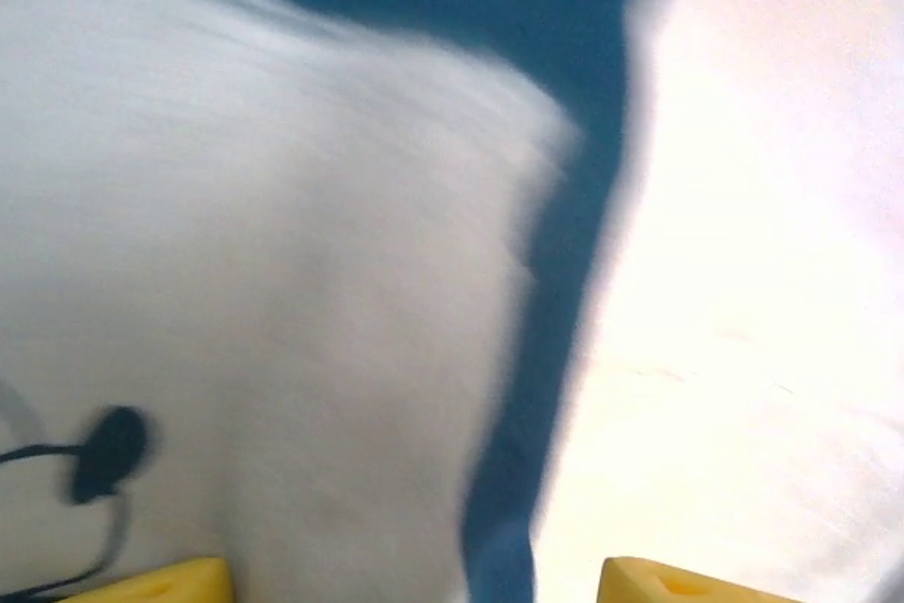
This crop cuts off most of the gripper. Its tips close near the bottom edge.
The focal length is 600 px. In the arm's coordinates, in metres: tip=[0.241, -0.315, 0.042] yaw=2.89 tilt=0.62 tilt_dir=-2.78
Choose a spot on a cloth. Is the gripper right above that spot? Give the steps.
Cloth: at (265, 249)
Going straight down, the gripper lands at: (359, 544)
Error right in the picture ~ -0.016 m
Error up in the picture ~ 0.054 m
Picture right, in the arm's axes = (cos(yaw), sin(yaw)) = (cos(2.89), sin(2.89)) = (-0.969, 0.249)
Picture up, in the arm's axes = (-sin(yaw), cos(yaw)) = (-0.249, -0.969)
Move = error right * picture right + error up * picture up = -0.016 * (-0.969, 0.249) + 0.054 * (-0.249, -0.969) = (0.002, -0.056) m
Target = tip + move = (0.241, -0.315) + (0.002, -0.056) = (0.243, -0.371) m
Distance to move = sqrt(0.002**2 + (-0.056)**2) = 0.056 m
Lined up (within 0.02 m)? 0.056 >= 0.02, so no
